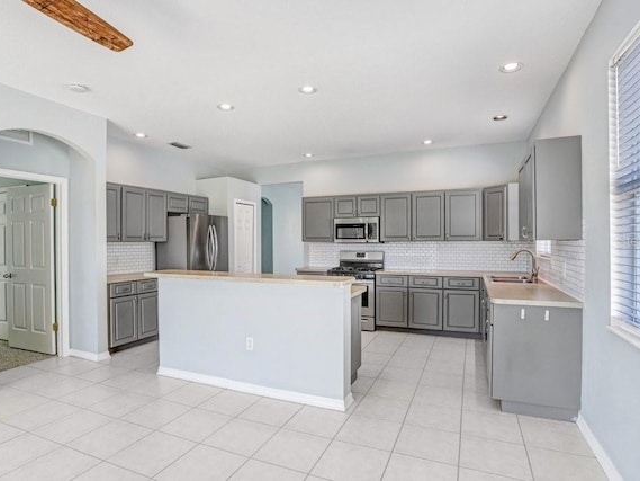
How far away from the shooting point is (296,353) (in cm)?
311

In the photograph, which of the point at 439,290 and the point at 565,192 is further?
the point at 439,290

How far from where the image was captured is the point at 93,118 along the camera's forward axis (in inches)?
164

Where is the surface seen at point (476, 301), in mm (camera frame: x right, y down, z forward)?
(2089, 811, 4905)

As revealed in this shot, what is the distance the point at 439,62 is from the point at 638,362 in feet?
7.80

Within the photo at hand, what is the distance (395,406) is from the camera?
2992 mm

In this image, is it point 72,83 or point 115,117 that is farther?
point 115,117

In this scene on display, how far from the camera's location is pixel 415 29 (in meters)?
2.47

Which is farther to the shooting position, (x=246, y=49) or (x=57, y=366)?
(x=57, y=366)

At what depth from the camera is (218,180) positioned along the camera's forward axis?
629 centimetres

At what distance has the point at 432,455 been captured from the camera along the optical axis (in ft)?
7.53

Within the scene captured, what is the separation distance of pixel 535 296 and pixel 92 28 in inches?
136

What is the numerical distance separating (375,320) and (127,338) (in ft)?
10.9

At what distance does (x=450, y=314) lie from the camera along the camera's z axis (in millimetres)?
5057

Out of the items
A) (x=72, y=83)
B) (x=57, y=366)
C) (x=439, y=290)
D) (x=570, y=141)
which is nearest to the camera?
(x=570, y=141)

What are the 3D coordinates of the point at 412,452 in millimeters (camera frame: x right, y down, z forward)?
(586, 1341, 2336)

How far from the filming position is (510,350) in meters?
2.80

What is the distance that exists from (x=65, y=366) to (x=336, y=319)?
3143 millimetres

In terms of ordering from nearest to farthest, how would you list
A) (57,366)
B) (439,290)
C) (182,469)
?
1. (182,469)
2. (57,366)
3. (439,290)

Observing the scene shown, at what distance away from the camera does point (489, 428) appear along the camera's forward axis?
262 centimetres

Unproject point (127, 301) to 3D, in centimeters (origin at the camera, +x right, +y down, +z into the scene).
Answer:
(-238, 75, 460)

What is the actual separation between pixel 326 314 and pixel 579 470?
184 centimetres

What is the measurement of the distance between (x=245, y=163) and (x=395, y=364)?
4.40m
